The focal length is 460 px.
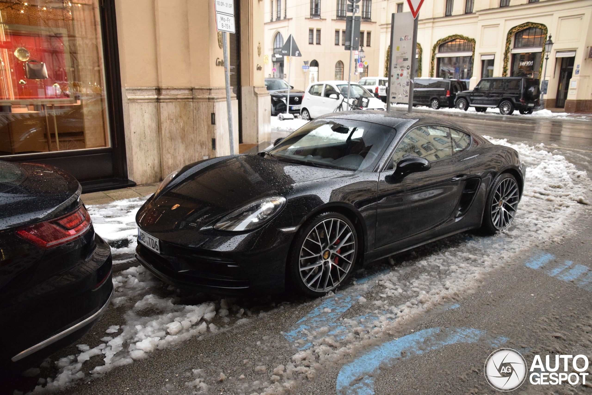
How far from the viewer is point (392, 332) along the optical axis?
3156 millimetres

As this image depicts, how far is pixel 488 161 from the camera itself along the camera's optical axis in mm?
5004

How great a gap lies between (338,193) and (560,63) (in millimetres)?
32871

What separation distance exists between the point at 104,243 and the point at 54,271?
26.5 inches

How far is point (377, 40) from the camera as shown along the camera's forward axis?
227 ft

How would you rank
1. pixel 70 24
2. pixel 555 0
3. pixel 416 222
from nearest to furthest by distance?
pixel 416 222 → pixel 70 24 → pixel 555 0

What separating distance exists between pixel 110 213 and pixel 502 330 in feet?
15.0

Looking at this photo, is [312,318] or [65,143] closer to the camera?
[312,318]

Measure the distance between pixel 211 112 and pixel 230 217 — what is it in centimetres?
480

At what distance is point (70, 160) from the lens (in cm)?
695

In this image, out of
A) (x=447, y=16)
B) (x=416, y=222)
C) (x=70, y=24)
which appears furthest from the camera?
(x=447, y=16)

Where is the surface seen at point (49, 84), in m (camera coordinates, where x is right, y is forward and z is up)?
(-3.72, 6.94, 1.71)

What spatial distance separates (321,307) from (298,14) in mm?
63416

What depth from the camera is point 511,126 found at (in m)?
18.3

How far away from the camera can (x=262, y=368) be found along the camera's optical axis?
2.72 metres

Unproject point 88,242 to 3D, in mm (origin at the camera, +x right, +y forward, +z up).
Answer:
(-1171, 2594, -255)

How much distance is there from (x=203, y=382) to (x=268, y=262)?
94cm

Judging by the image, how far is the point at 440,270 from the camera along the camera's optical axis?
167 inches

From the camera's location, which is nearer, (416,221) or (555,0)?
(416,221)

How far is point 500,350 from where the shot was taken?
2.99 m

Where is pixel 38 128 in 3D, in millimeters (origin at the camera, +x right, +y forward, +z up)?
(-3829, 6832, 1032)

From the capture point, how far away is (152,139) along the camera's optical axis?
7.46 metres

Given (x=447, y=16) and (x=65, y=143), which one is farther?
(x=447, y=16)
